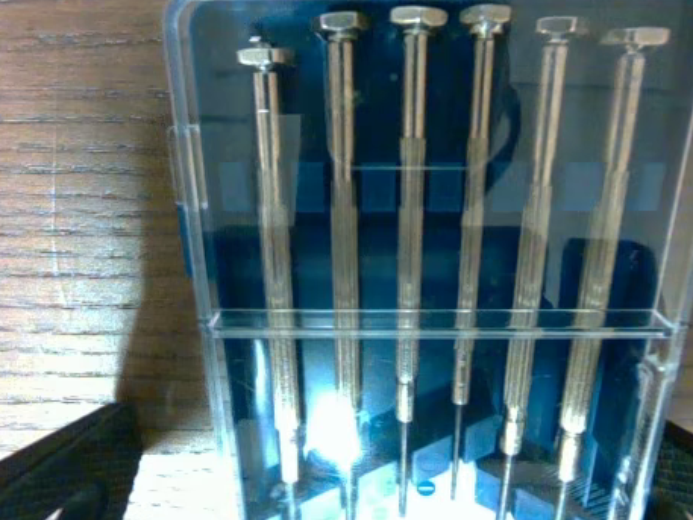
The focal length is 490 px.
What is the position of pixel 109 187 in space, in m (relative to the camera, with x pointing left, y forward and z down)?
(0.039, 0.083, -0.012)

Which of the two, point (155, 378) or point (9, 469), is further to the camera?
point (155, 378)

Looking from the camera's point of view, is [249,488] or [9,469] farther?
[249,488]

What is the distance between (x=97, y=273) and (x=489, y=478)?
0.080 m

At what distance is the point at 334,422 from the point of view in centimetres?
8.9

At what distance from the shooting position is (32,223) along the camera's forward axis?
0.284ft

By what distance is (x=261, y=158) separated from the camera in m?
0.078

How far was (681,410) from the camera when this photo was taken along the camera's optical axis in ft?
0.297

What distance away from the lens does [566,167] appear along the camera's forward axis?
76 mm

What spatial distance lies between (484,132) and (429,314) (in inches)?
1.21

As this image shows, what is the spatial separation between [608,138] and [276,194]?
2.09 inches

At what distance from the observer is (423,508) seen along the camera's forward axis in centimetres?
9.3

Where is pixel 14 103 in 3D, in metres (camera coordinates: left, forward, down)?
(0.053, 0.080, -0.025)

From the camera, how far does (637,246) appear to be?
80mm

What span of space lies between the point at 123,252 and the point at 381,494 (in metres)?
0.065

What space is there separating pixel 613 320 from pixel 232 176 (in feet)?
0.224

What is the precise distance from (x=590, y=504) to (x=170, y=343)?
0.273ft

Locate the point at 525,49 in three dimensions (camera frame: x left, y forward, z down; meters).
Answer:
(-0.027, 0.072, -0.031)

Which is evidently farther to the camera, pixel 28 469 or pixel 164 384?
pixel 164 384

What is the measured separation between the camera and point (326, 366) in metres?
0.086

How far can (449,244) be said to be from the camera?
8.0cm
